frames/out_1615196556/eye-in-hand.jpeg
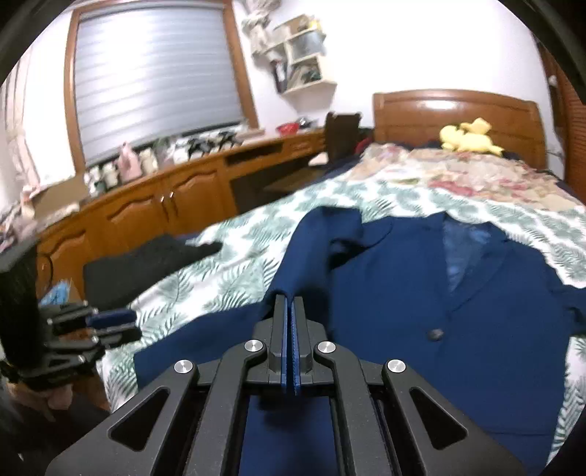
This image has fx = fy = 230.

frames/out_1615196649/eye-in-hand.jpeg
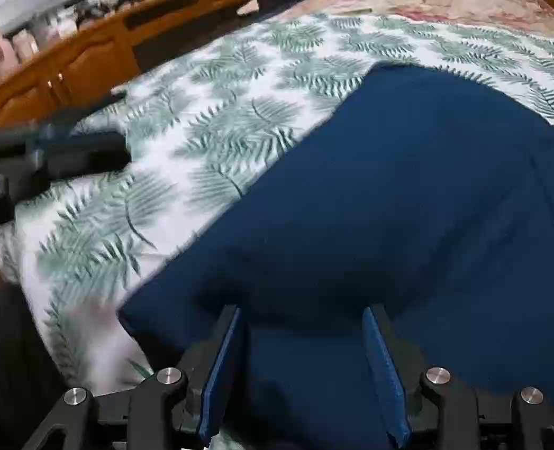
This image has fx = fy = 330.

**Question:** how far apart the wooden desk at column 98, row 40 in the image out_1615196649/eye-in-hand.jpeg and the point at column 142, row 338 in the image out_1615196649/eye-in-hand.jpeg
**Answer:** 1412 millimeters

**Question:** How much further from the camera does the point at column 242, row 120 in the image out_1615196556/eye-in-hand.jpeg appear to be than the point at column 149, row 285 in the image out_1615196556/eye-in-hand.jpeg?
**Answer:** 1338 millimeters

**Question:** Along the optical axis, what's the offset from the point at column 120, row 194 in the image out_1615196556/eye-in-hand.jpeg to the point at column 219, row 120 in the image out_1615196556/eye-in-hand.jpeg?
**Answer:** 767 millimeters

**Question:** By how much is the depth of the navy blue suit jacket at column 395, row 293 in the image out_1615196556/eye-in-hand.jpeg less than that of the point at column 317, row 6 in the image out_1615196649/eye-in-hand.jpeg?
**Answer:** 832 millimeters

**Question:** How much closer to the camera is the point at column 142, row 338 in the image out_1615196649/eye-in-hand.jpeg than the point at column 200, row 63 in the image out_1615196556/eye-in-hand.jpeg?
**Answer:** 1170 millimeters

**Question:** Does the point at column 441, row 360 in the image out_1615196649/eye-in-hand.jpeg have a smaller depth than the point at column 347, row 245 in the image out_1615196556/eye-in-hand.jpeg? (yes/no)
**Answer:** yes

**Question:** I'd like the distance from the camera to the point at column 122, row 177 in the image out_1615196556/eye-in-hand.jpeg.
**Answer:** 1026 millimeters

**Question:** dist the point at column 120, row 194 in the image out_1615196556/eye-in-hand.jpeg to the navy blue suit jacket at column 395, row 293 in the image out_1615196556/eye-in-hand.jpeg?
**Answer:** 1121 millimeters

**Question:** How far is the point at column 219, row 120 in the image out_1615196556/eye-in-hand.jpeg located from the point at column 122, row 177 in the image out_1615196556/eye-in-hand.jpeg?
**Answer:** 941 millimeters

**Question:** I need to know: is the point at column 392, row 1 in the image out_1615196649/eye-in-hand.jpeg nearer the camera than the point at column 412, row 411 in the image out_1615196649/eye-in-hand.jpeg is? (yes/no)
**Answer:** no

